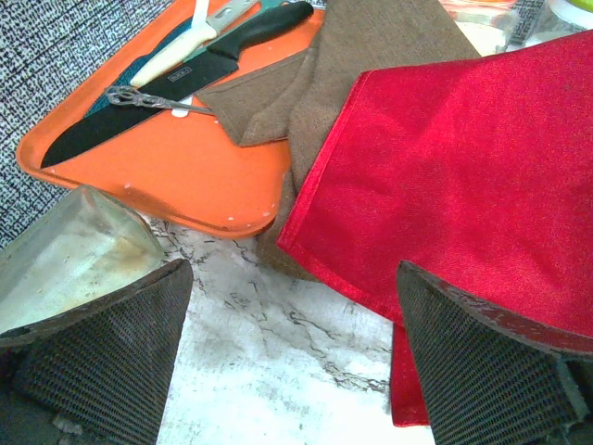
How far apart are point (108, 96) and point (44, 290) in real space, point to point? 7.0 inches
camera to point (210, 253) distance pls 9.7 inches
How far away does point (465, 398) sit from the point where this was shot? 3.5 inches
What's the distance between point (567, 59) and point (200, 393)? 12.2 inches
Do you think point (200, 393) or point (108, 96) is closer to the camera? point (200, 393)
